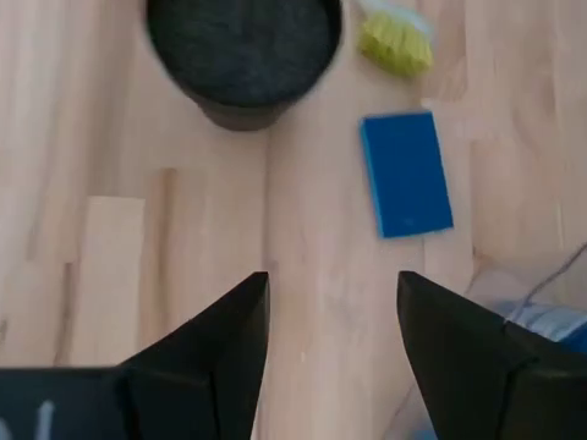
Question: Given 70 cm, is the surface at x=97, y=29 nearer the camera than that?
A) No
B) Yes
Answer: B

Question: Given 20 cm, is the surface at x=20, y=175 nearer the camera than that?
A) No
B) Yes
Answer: A

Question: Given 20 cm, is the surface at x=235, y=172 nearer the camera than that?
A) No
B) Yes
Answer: A

